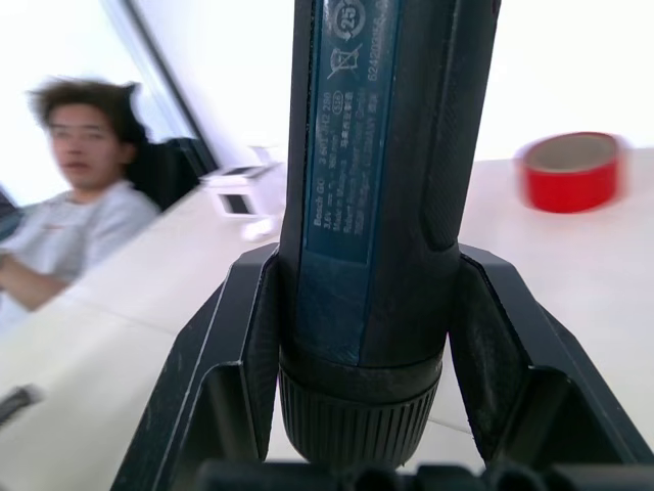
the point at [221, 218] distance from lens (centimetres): 65.6
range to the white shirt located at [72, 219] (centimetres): 95.2
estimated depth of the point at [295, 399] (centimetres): 8.6
